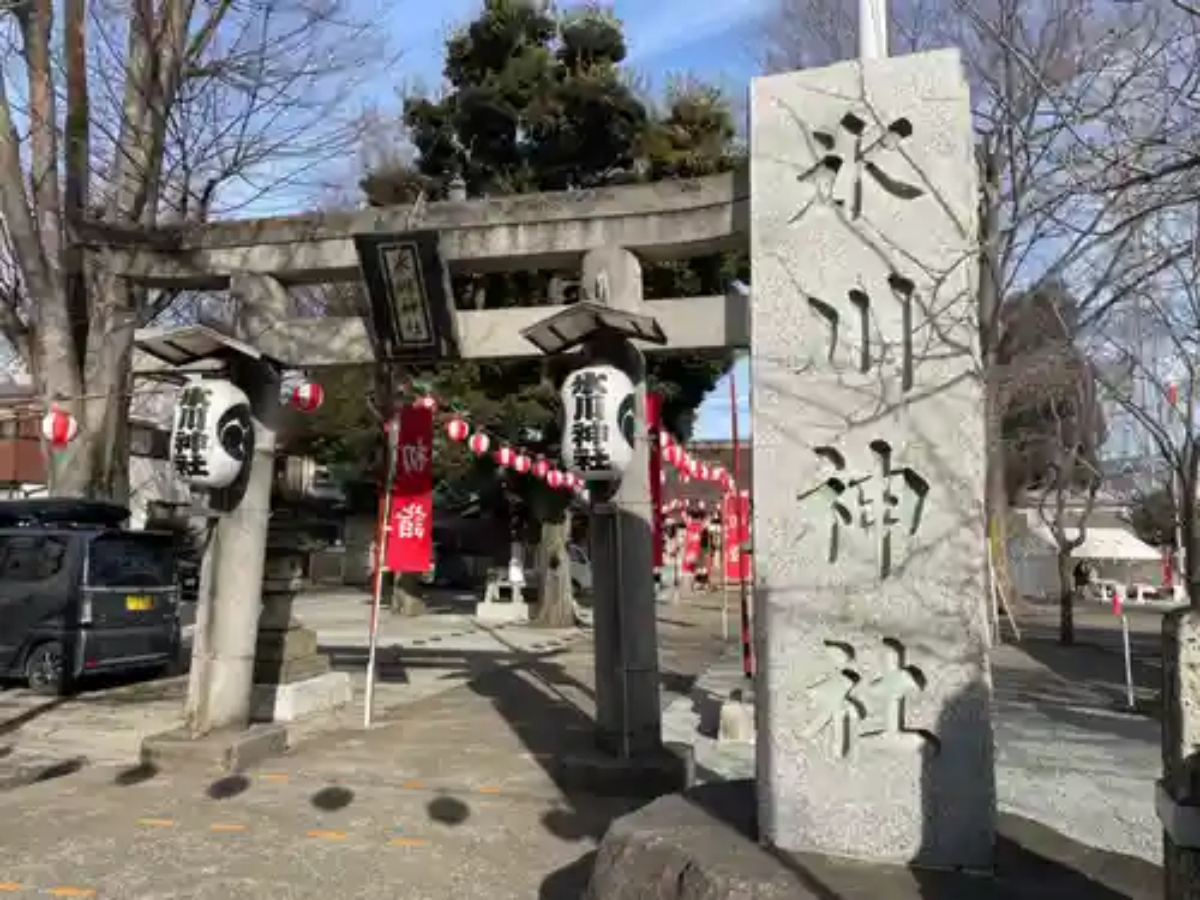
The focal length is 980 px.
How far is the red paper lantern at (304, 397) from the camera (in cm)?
921.1
